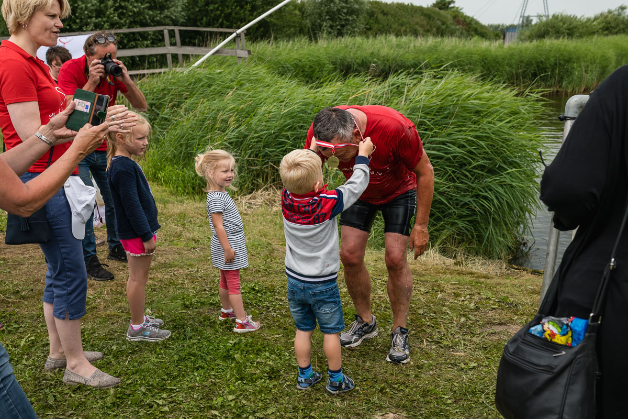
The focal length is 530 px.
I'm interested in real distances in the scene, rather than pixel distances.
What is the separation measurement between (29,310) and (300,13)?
27514mm

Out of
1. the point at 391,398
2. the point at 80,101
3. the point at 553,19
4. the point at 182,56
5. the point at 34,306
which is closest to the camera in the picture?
the point at 80,101

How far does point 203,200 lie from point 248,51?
774 centimetres

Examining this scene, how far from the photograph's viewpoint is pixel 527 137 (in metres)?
6.86

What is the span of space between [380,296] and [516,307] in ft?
3.50

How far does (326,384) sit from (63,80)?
3350 millimetres

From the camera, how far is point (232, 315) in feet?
12.3

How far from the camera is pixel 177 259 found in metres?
5.05

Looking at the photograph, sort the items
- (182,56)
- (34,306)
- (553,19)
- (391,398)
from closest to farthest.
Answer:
(391,398) → (34,306) → (182,56) → (553,19)

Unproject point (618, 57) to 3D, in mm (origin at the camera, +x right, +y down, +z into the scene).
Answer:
(13822, -6905, 23969)

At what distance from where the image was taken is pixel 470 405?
2.83 m

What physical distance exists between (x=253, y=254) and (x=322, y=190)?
2749 millimetres

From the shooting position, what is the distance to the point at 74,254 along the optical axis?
105 inches

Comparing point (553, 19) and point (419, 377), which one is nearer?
point (419, 377)

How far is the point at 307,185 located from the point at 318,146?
0.37 m

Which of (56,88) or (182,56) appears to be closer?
(56,88)

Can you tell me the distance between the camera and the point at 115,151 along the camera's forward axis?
315cm

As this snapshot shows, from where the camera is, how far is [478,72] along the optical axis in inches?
654

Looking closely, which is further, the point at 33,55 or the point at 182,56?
the point at 182,56

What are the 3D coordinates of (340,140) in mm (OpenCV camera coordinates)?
(145, -373, 2838)

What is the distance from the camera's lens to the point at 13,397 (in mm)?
1595

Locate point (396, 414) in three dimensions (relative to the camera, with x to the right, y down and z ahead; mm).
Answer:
(430, 1066, 2752)

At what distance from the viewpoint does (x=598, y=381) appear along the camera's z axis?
152 cm
